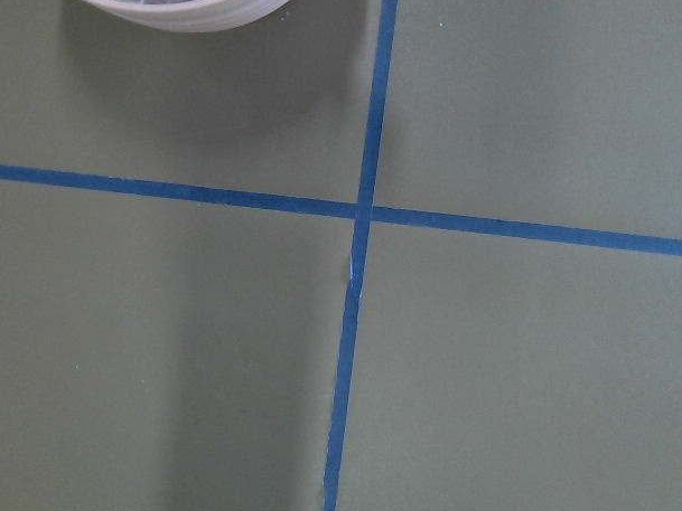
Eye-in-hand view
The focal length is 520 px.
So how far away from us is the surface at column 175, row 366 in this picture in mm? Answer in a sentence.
The camera is 346 millimeters from the surface at column 175, row 366.
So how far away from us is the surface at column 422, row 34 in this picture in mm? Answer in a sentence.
The camera is 333 millimeters from the surface at column 422, row 34.
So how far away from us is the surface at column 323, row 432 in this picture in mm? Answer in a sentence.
The camera is 340 millimeters from the surface at column 323, row 432.
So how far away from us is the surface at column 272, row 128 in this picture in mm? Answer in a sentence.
The camera is 340 millimeters from the surface at column 272, row 128.
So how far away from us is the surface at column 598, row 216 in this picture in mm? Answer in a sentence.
The camera is 328 millimeters from the surface at column 598, row 216.
